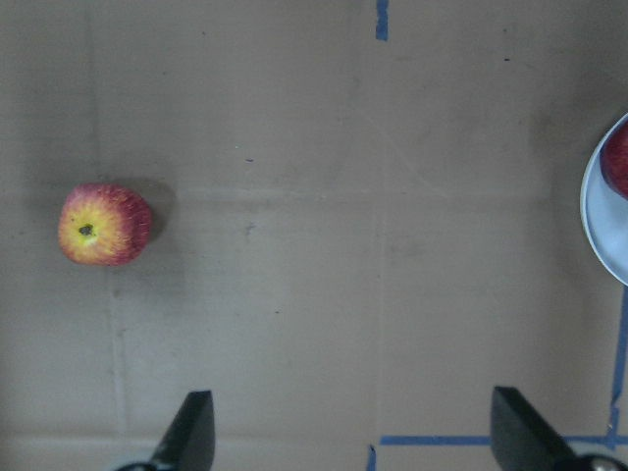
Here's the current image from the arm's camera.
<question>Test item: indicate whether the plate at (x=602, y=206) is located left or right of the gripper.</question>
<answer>right</answer>
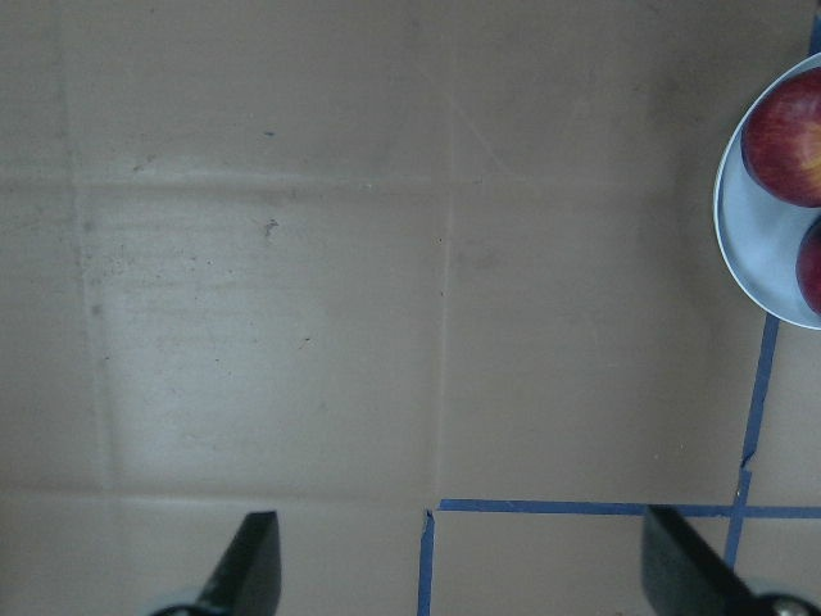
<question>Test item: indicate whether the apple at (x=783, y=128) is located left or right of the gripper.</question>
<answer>right</answer>
